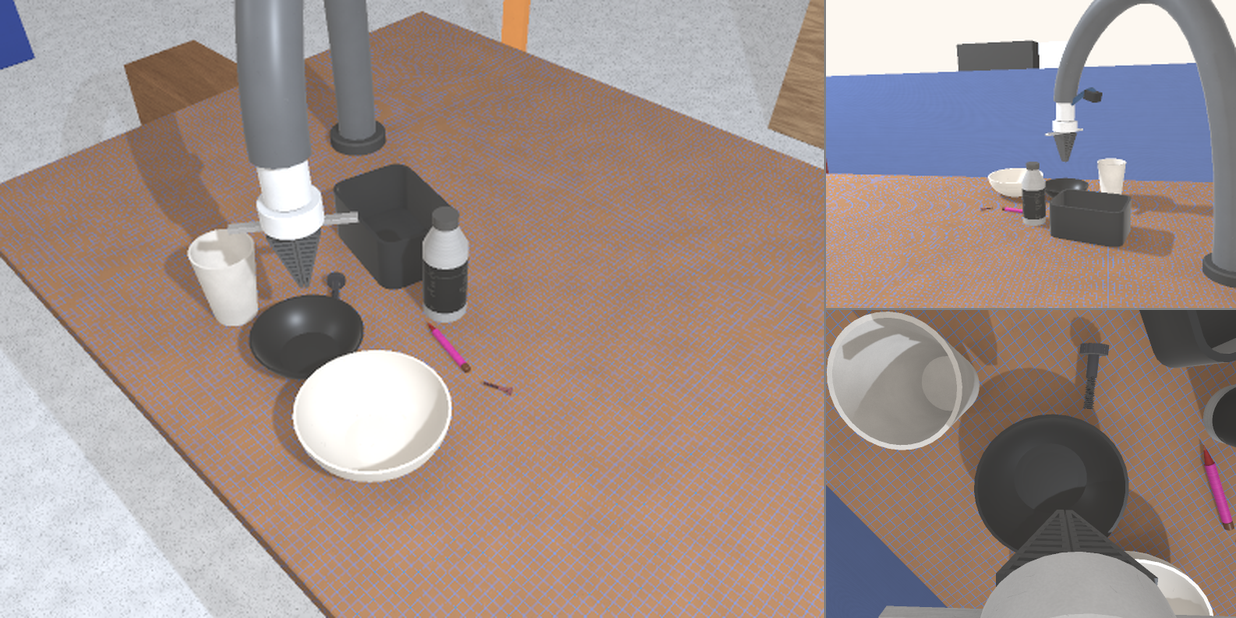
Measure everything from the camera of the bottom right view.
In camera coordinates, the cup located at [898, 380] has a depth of twenty-three centimetres.
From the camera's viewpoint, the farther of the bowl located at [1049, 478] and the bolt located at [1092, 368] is the bowl.
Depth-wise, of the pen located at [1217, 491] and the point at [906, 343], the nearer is the point at [906, 343].
